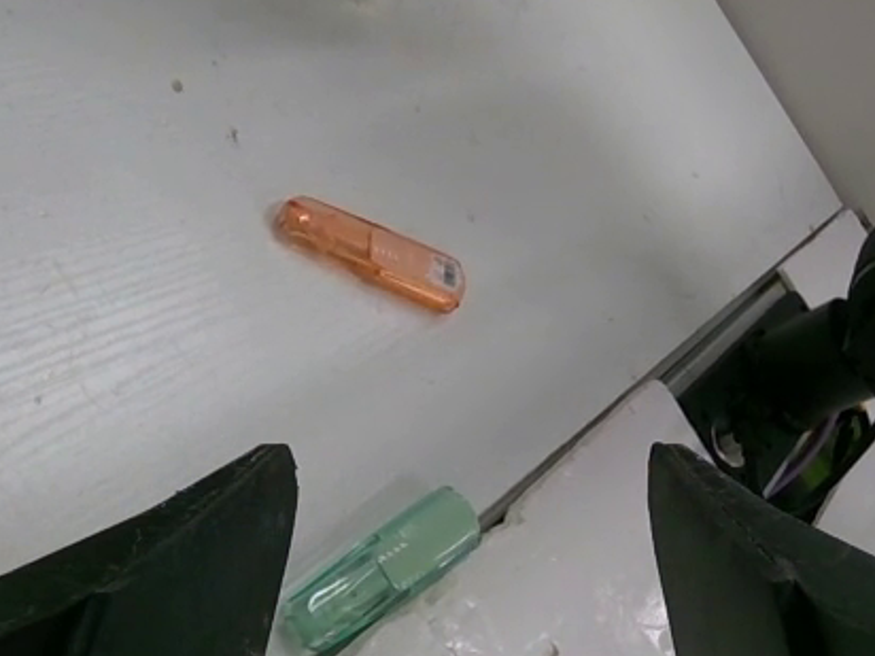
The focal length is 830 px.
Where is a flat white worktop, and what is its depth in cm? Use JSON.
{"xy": [26, 85], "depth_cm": 28.0}
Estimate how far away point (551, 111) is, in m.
0.488
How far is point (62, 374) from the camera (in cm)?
25.2
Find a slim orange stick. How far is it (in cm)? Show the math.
Pixel: (368, 255)
Edge pixels: (276, 210), (464, 294)
Size in the image = √((464 - 276)² + (294 - 210)²) = 206 px
Physical size ≈ 8.6 cm
Depth = focal length · physical size / size in the image = 830 · 8.6 / 206 = 34.7 cm
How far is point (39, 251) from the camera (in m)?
0.261
